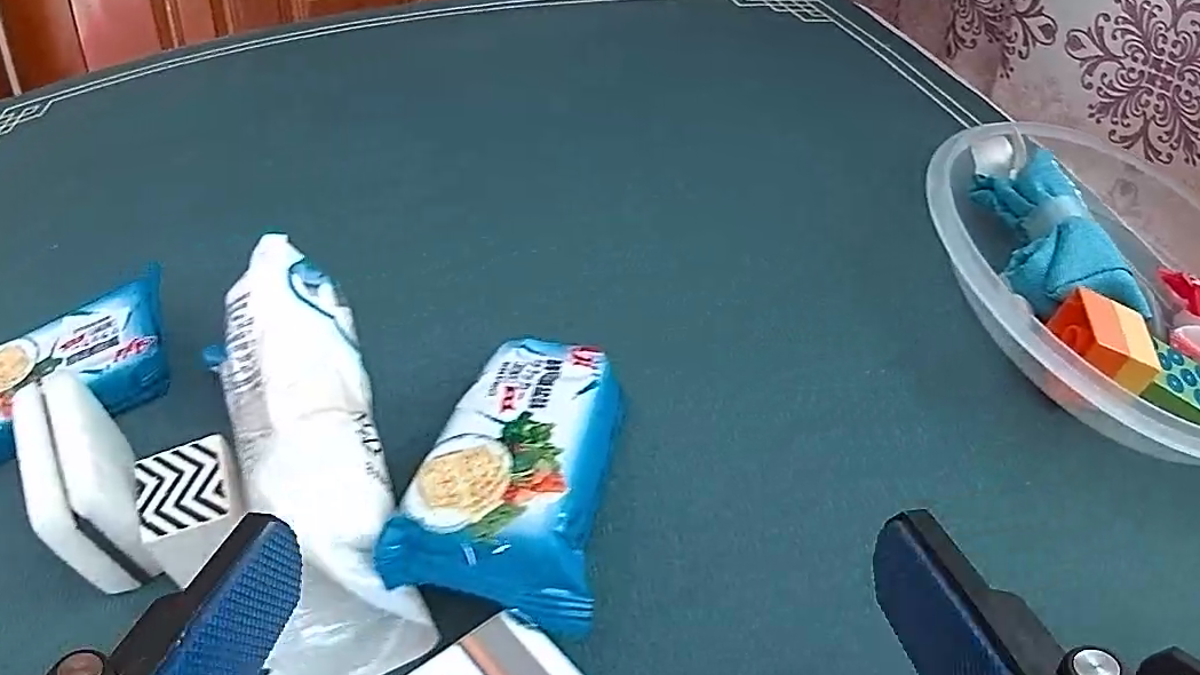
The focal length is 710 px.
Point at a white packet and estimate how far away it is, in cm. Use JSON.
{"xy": [297, 389], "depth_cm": 17.7}
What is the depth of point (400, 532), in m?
0.162
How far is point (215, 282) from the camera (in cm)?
27.1
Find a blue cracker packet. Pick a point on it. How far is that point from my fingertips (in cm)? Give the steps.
Where the fingertips would meet: at (591, 497), depth ≈ 13.1 cm
Blue cracker packet: at (494, 518), depth ≈ 16.1 cm
Forward = object depth − fingertip depth = 16.1 − 13.1 = 3.0 cm
Right of the fingertips ≈ -2.3 cm
Down from the fingertips ≈ 1.4 cm
Straight-line distance = √(forward² + right² + down²) = √(3.0² + (-2.3)² + 1.4²) = 4.0 cm
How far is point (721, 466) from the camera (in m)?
0.215
